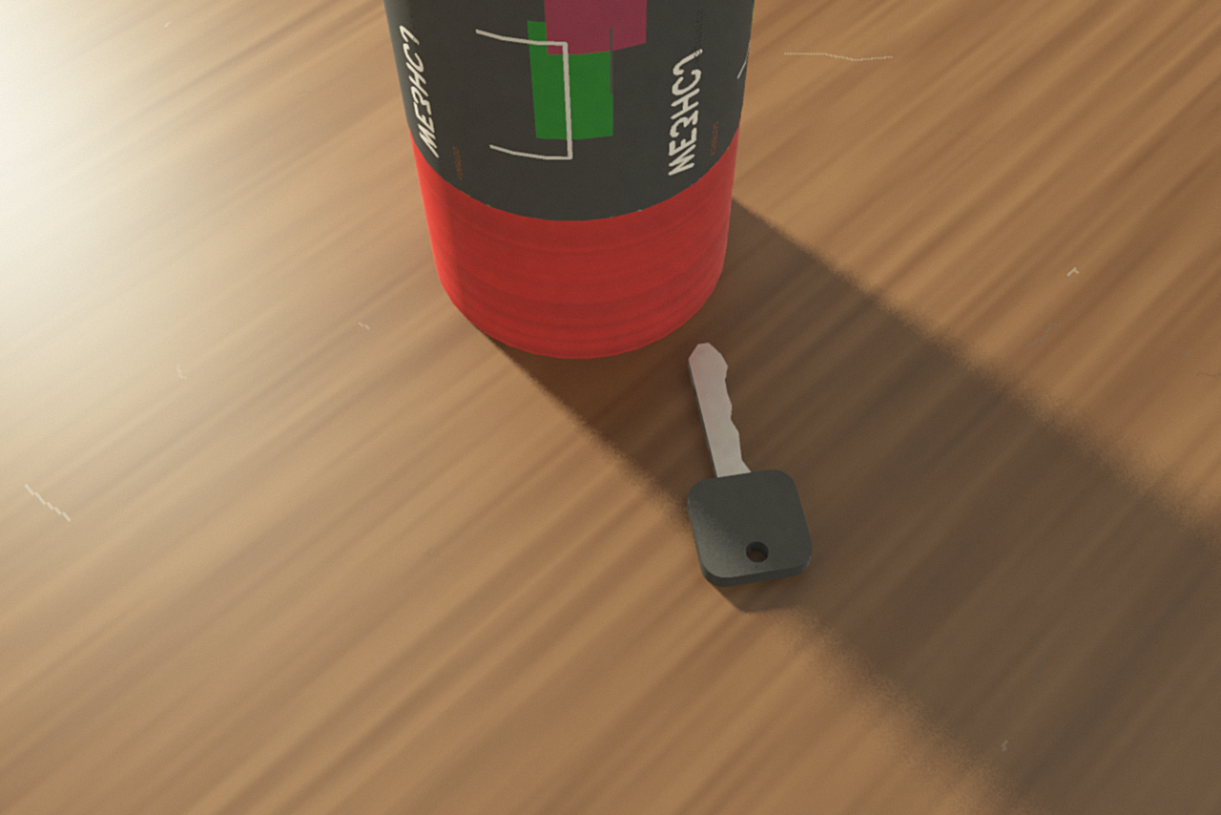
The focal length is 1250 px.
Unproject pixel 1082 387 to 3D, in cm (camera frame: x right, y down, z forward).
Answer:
(8.9, -0.4, 23.7)

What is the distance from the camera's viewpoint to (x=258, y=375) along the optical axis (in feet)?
0.786

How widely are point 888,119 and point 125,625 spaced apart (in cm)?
18.6

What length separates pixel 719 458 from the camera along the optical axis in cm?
22.5

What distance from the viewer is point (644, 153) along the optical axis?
0.648ft

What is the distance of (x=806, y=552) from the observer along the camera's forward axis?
0.215 metres

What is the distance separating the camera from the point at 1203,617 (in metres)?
0.212

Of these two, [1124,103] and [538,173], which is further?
[1124,103]

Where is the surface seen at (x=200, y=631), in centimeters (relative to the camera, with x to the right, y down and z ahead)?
(-6.9, 3.8, 21.1)

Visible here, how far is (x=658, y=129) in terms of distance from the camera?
0.639 feet

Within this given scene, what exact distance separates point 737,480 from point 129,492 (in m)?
0.110

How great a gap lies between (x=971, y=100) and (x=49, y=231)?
20.0 cm

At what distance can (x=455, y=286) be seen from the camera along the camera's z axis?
241mm

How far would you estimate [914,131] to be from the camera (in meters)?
0.273

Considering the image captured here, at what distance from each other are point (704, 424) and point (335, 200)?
0.095m

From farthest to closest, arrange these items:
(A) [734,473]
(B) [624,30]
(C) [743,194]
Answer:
(C) [743,194] → (A) [734,473] → (B) [624,30]

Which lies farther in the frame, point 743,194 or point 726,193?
point 743,194
